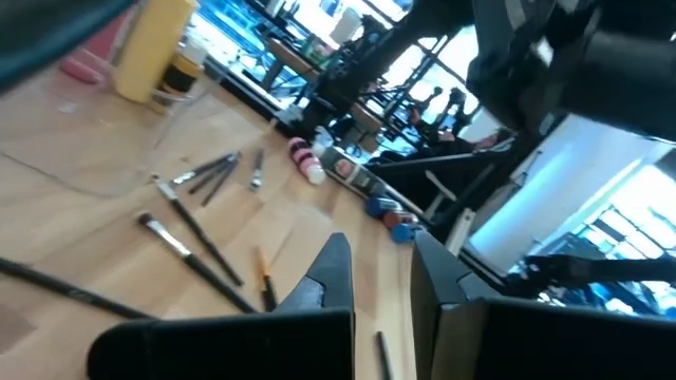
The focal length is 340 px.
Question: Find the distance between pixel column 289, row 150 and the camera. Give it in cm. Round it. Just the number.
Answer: 61

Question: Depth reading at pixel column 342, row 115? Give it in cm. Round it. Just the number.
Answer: 69

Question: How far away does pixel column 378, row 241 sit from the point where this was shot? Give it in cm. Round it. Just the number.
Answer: 56

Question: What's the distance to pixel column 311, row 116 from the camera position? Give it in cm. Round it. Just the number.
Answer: 69

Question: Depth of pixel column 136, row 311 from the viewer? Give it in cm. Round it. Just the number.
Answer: 22

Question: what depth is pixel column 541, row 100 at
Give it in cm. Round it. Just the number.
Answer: 24

